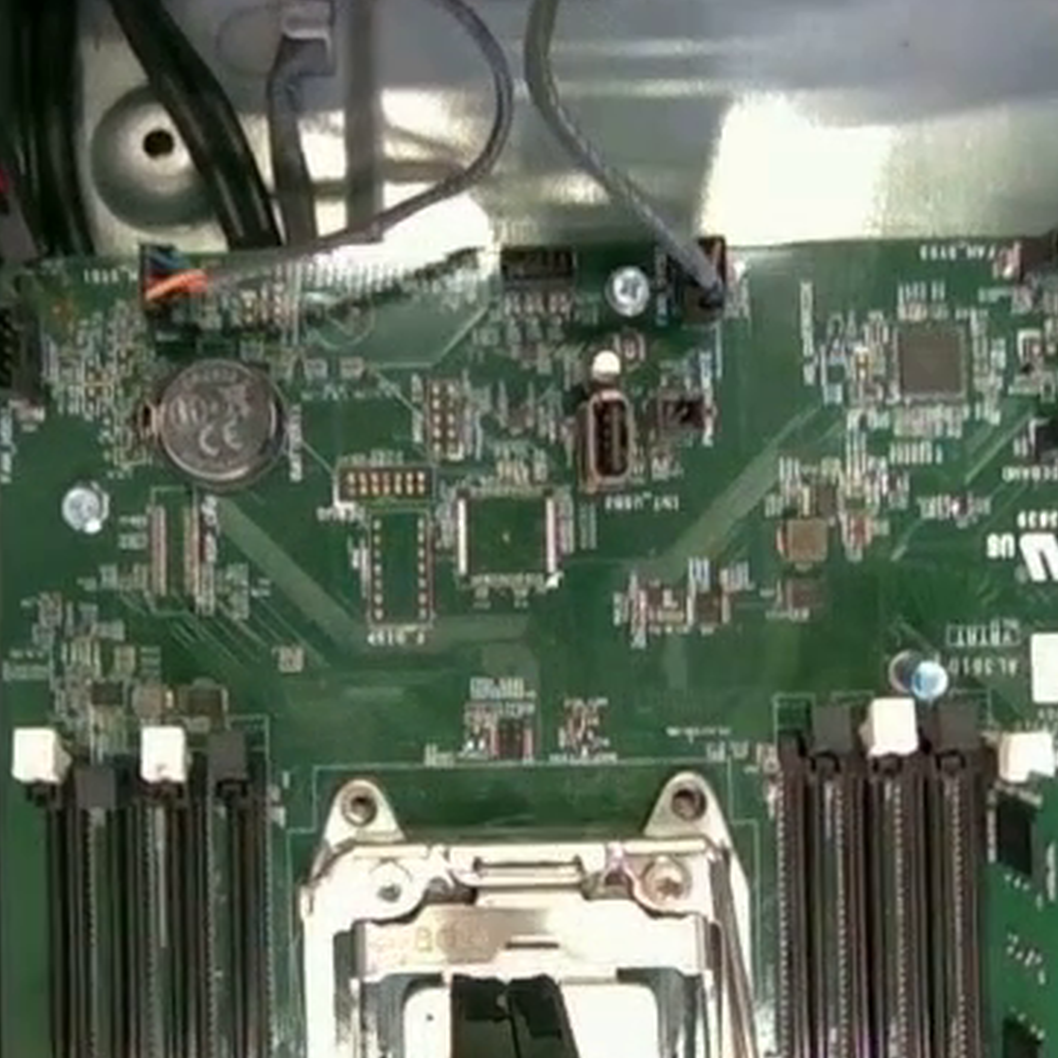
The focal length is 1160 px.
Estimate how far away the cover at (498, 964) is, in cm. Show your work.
Actual size ≈ 7.5 cm
Endpoints: (303, 968), (750, 960)
Size in the image = √((750 − 303)² + (968 − 960)²) = 447 px
Distance = focal length × actual size / size in the image = 1160 × 7.5 / 447 = 19.5 cm
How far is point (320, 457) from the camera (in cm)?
20.0
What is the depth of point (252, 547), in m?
0.20
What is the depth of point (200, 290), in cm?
20.1
